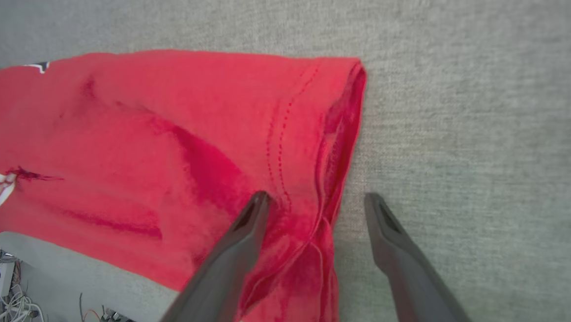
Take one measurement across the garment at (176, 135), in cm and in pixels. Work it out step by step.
Physical span ~ 13.2 cm
Edge pixels: (169, 287), (180, 51)
Span in pixels = sqrt((180 - 169)**2 + (287 - 51)**2) = 236 px
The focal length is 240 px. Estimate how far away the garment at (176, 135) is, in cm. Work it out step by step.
Depth = focal length * physical span / span in pixels = 240 * 13.2 / 236 = 13.4 cm
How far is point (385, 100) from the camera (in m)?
0.09
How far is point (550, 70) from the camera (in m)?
0.07
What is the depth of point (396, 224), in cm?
8.5
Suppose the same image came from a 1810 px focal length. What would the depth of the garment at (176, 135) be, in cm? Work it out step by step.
Depth = focal length * physical span / span in pixels = 1810 * 13.2 / 236 = 101.2 cm
